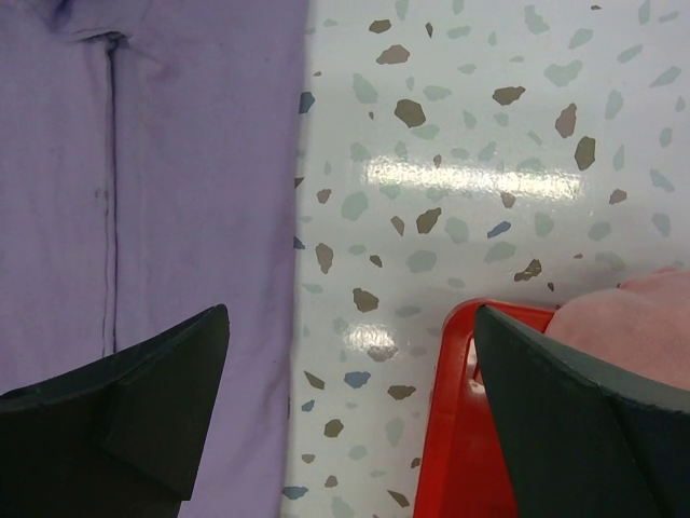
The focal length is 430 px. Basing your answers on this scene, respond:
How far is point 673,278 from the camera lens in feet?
0.612

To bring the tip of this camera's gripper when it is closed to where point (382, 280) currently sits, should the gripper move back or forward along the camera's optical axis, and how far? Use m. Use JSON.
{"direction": "forward", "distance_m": 0.140}

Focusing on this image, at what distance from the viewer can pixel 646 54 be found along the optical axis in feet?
0.830

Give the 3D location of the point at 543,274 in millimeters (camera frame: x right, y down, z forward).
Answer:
(124, 6, 275)

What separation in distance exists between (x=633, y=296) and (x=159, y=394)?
0.193m

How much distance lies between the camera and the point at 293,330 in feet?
0.988

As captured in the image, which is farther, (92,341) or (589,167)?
(92,341)

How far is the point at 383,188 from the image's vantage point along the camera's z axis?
282 mm

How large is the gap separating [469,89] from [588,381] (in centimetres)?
23.2

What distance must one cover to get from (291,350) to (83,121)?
223 millimetres

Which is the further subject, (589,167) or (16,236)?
(16,236)

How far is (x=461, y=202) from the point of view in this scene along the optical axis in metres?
0.277

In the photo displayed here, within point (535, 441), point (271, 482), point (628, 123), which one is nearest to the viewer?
point (535, 441)

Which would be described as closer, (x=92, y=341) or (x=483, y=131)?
(x=483, y=131)

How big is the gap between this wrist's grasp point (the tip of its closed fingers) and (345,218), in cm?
14.7

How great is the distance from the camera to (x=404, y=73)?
10.72 inches

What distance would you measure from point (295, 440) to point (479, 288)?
17.2cm

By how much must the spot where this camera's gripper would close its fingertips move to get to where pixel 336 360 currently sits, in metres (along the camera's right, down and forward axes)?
(-0.010, 0.049, 0.150)

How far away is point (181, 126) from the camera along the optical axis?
0.966 ft

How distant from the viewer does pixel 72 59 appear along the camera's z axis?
0.982 ft

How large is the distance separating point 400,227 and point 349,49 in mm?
121

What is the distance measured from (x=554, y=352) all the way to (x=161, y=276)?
11.11 inches

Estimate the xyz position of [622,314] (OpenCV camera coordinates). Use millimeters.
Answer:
(116, 21, 180)

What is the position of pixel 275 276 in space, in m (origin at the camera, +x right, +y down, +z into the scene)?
(-0.055, 0.008, 0.298)

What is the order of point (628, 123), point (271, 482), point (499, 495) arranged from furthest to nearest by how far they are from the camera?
point (271, 482), point (499, 495), point (628, 123)

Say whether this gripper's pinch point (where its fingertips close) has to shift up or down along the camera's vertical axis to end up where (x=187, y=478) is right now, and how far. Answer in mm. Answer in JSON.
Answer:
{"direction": "down", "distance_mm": 39}

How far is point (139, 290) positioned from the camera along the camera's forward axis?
0.312 meters
